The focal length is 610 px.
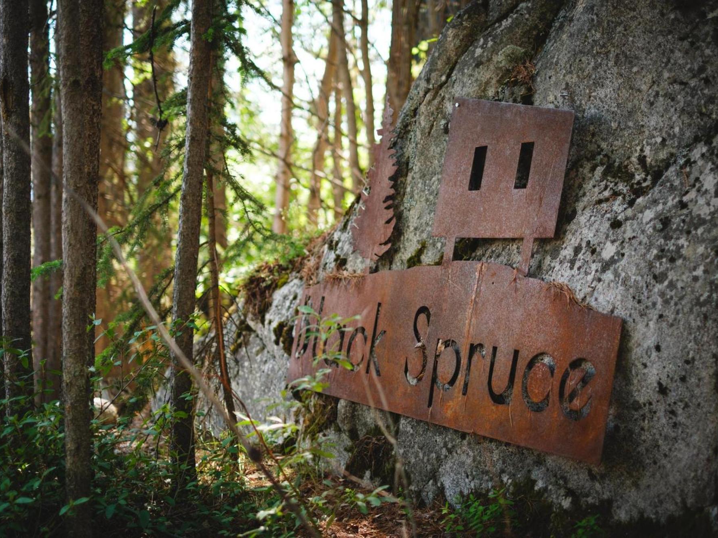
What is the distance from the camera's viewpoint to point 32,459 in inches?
138

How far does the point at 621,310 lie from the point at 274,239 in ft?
10.2

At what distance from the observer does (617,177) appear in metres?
3.70

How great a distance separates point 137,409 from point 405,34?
576cm

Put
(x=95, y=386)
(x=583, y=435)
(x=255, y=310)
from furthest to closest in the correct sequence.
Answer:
(x=255, y=310) → (x=95, y=386) → (x=583, y=435)

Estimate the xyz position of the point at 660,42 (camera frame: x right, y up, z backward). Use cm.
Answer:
(182, 136, -366)

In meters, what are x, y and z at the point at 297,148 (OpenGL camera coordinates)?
(-1.58, 3.12, -15.72)

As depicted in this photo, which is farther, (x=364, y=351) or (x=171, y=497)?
(x=364, y=351)

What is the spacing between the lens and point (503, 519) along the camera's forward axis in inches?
138

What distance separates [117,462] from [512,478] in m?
2.52

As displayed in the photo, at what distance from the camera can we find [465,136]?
427cm

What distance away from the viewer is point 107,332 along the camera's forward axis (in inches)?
140

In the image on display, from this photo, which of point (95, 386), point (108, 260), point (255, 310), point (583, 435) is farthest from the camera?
point (255, 310)

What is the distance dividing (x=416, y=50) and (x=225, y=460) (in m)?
6.47

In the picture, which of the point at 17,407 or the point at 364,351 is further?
the point at 364,351

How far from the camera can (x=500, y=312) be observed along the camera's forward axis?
379cm

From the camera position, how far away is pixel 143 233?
505 cm

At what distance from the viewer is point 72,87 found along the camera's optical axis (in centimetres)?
342

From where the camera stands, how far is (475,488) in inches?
151

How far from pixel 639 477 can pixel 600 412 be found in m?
0.38

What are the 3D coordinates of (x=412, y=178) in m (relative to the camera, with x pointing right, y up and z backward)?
(0.44, 0.74, -4.98)

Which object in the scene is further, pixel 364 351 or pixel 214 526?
pixel 364 351

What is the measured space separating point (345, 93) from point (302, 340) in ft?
21.2
